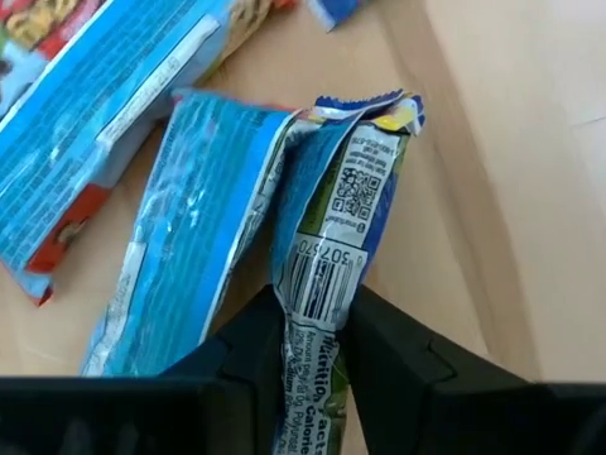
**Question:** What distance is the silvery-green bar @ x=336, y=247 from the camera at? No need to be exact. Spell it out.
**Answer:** nine centimetres

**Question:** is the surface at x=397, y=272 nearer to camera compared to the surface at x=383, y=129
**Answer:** no

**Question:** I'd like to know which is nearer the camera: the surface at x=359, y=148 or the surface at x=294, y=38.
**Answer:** the surface at x=359, y=148

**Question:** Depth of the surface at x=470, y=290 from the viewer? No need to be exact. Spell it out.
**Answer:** twelve centimetres

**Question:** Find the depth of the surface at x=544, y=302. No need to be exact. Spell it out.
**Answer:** twelve centimetres

